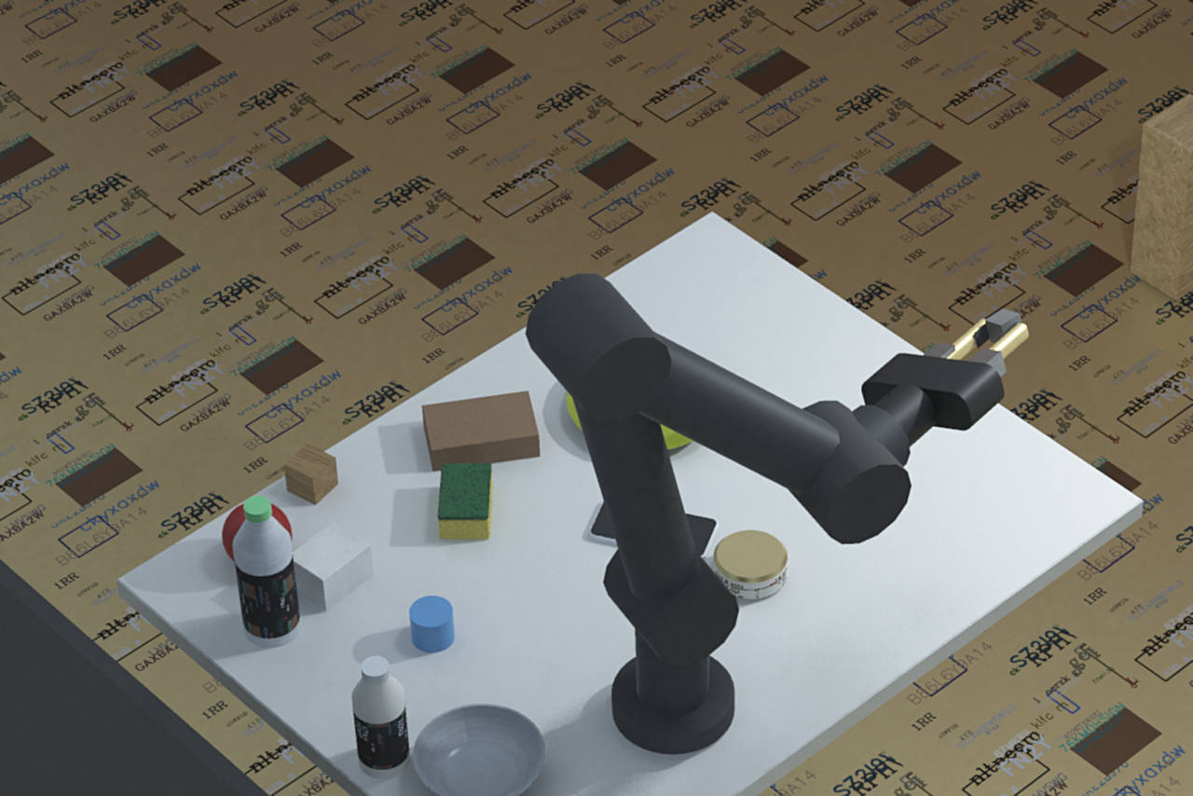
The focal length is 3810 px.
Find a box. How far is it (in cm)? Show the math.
Pixel: (481, 430)
Endpoints: (426, 438), (536, 423)
Span in pixels = sqrt((536 - 426)^2 + (438 - 423)^2) = 111 px
True span: about 13.1 cm
Distance = focal length * true span / span in pixels = 3810 * 13.1 / 111 = 449.6 cm
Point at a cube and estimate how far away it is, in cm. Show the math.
Pixel: (311, 473)
Endpoints: (287, 462), (335, 486)
Span in pixels = sqrt((335 - 287)^2 + (486 - 462)^2) = 54 px
True span: about 6.4 cm
Distance = focal length * true span / span in pixels = 3810 * 6.4 / 54 = 451.6 cm
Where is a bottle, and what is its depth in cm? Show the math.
Pixel: (266, 577)
Endpoints: (237, 575), (293, 568)
Span in pixels = sqrt((293 - 237)^2 + (575 - 568)^2) = 56 px
True span: about 6.3 cm
Distance = focal length * true span / span in pixels = 3810 * 6.3 / 56 = 428.6 cm
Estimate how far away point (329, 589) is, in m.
4.317
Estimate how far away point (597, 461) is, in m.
3.875
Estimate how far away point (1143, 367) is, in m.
5.768
